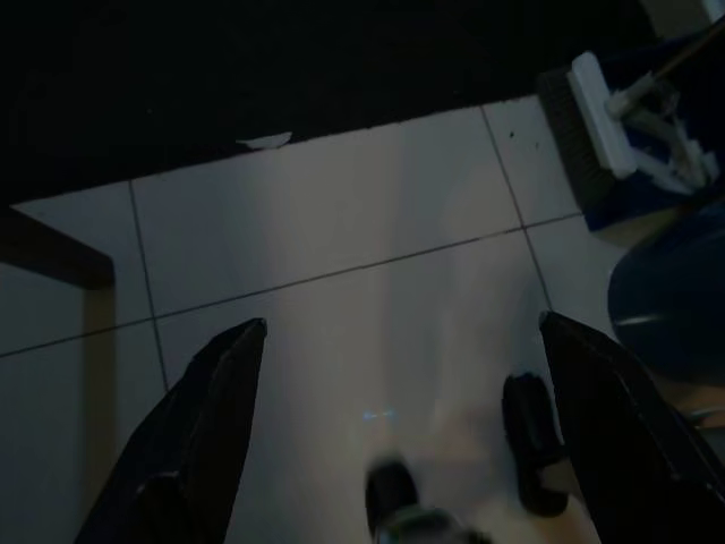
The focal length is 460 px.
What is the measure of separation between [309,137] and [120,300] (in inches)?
15.50

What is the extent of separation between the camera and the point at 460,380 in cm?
66.9

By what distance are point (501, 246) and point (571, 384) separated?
65.8 cm

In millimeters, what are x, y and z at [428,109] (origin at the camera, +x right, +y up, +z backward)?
(102, 278, -799)

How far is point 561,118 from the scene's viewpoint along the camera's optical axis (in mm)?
769

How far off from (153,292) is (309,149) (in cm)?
33.4

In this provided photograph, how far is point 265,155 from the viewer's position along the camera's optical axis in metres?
0.75

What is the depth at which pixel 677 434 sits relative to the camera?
6.9 centimetres

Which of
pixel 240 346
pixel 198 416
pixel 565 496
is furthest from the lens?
pixel 565 496

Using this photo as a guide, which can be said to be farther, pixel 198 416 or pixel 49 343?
pixel 49 343

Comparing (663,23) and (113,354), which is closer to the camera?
(113,354)

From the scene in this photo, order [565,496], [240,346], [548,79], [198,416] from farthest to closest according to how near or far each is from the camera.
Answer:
[548,79]
[565,496]
[240,346]
[198,416]

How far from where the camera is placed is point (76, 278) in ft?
2.00

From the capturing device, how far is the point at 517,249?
724 millimetres

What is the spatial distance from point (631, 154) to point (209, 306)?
26.76 inches

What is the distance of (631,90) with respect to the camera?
0.69m

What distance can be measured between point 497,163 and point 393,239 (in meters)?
0.22

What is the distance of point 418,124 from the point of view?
77.7 centimetres

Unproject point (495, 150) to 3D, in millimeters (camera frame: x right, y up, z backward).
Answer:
(207, 197, -761)

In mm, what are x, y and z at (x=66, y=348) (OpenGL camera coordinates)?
(-447, -116, -668)

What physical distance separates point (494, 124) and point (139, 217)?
1.959 feet

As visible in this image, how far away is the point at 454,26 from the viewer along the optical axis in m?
0.84

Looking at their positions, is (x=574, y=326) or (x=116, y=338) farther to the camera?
(x=116, y=338)
